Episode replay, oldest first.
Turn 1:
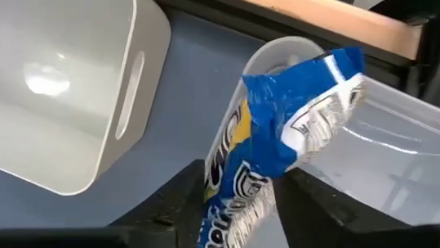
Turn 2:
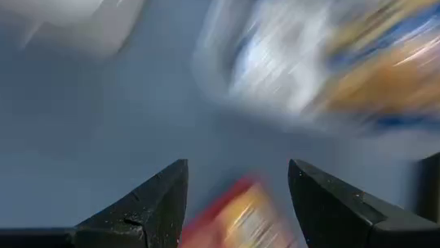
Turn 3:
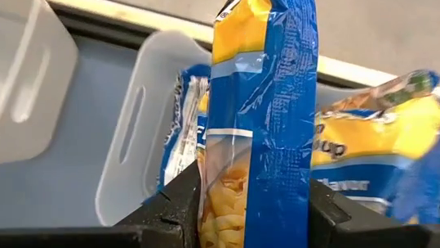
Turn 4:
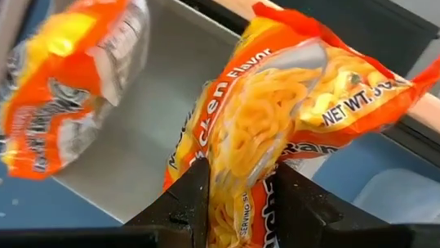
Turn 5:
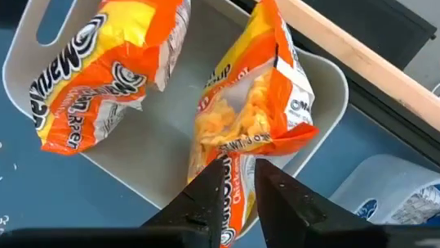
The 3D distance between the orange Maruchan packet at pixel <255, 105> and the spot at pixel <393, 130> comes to 0.161 meters.
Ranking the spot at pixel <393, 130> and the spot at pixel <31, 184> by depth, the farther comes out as the spot at pixel <31, 184>.
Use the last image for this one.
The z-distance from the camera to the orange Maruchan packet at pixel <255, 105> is 0.114 meters.
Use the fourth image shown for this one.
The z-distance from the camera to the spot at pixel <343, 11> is 0.214 meters.
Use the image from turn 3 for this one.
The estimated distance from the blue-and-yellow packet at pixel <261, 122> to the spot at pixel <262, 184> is 0.016 meters.
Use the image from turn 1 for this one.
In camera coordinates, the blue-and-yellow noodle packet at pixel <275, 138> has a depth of 0.079 meters.
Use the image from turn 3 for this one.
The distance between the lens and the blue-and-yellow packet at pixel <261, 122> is 0.070 meters.
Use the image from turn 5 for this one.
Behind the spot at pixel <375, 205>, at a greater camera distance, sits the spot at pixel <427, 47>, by 0.044 meters.
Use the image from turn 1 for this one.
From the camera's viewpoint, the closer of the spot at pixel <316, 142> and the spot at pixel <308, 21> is the spot at pixel <316, 142>.
